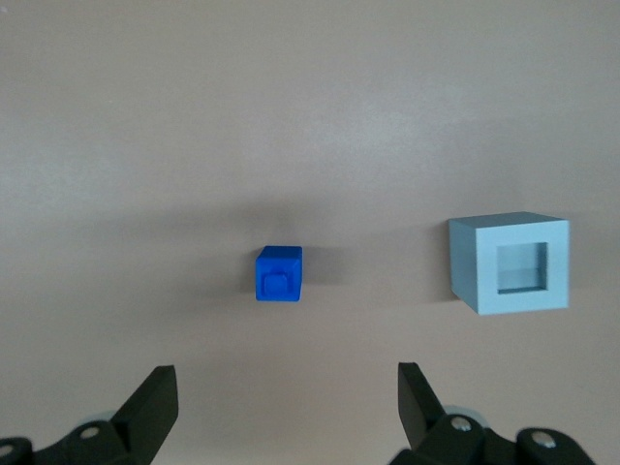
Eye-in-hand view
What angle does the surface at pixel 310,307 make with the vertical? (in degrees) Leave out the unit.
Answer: 90
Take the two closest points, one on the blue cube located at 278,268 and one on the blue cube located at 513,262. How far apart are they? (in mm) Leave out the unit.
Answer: 169
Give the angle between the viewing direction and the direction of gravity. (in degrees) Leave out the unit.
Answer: 10
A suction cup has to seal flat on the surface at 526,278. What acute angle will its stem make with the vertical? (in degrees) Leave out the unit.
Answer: 4
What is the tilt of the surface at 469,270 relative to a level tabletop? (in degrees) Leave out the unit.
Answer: 89
